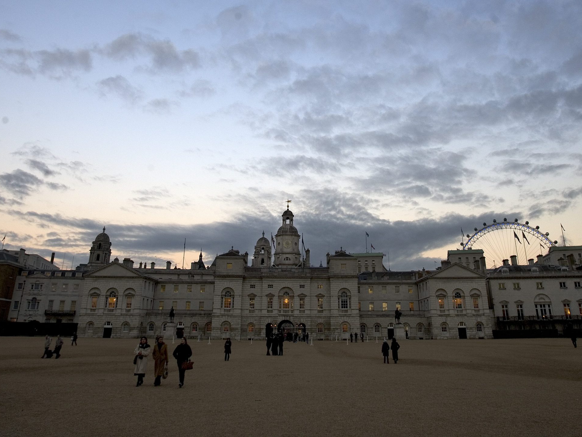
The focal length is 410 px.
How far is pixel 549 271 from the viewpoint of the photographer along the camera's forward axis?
71.8 m

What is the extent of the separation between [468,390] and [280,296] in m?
54.2

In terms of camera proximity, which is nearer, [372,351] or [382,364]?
[382,364]

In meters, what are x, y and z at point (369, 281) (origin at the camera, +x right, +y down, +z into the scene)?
(14.00, 11.20, 72.14)

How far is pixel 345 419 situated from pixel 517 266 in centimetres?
7686

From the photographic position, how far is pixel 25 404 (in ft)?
38.9

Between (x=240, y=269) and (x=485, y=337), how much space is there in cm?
4096

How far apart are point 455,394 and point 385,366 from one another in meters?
10.1

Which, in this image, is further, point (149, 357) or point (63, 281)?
point (63, 281)

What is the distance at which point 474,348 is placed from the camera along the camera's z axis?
38.7 metres

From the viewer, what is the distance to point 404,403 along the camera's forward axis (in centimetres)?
1233

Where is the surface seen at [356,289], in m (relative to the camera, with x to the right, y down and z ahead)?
(10.76, 11.68, 66.41)

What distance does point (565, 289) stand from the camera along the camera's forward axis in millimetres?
67949

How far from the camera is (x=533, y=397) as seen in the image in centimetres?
1311

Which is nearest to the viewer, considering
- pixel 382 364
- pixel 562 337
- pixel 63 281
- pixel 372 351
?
pixel 382 364

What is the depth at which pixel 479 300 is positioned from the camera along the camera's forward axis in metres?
66.9

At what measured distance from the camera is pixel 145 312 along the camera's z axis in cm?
6860

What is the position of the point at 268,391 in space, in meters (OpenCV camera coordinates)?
(-0.80, 6.16, 14.54)

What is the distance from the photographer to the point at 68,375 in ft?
60.1

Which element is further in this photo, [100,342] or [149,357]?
[100,342]

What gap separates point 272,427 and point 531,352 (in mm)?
30146

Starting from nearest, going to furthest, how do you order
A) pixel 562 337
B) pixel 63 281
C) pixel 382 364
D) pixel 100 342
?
pixel 382 364
pixel 100 342
pixel 562 337
pixel 63 281

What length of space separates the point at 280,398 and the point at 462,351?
26.2 meters
